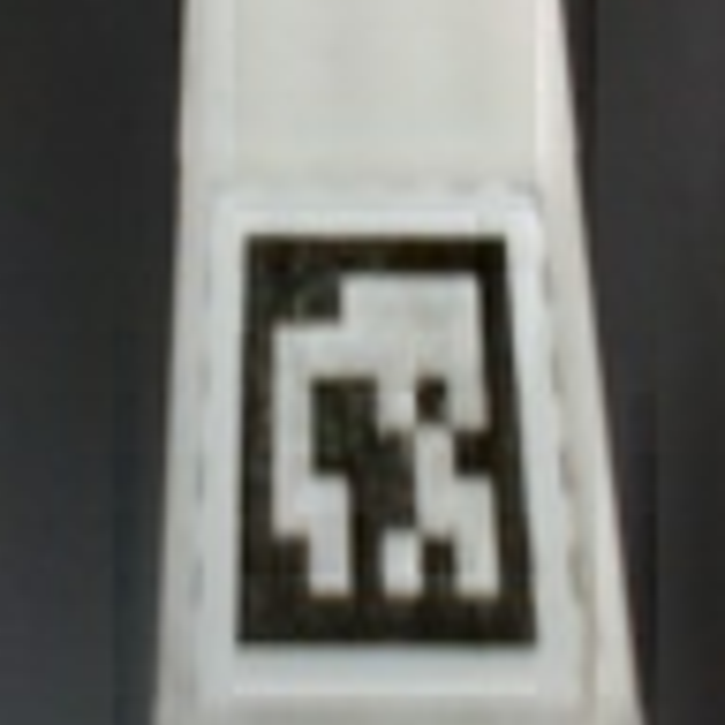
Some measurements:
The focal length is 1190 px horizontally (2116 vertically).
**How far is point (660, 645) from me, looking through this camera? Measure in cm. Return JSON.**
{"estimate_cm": 17.6}

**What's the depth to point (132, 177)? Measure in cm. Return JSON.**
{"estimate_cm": 18.0}

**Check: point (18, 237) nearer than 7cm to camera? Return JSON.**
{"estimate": false}

